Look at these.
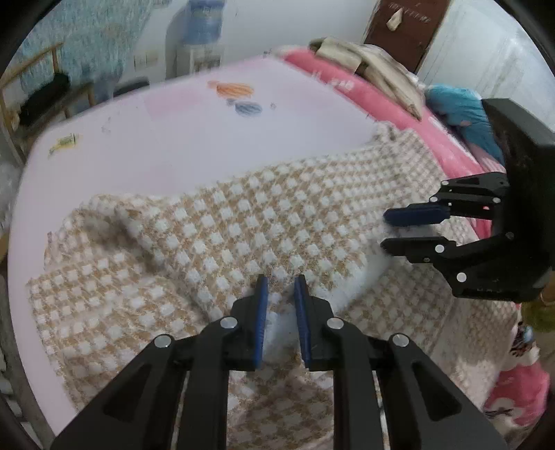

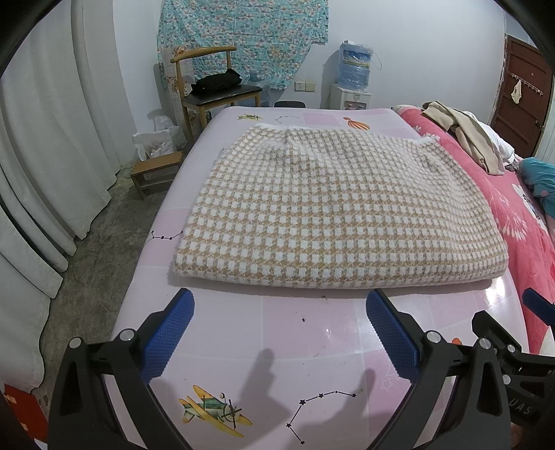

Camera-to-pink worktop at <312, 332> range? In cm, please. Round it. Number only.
20

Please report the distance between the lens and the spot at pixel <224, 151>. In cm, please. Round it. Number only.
33

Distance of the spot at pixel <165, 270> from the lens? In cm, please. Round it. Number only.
23

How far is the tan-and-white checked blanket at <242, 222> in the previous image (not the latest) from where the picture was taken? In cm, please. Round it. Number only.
13

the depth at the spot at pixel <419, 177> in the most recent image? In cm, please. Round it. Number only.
26

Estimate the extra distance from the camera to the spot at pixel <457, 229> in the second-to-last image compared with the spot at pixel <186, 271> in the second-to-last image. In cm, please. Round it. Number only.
8

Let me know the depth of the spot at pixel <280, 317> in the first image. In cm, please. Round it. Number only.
11

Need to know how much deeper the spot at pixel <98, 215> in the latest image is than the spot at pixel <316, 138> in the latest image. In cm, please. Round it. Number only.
65

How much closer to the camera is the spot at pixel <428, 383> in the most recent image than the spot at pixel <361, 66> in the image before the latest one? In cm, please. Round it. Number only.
34

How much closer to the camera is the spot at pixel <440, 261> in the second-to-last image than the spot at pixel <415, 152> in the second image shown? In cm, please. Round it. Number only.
19

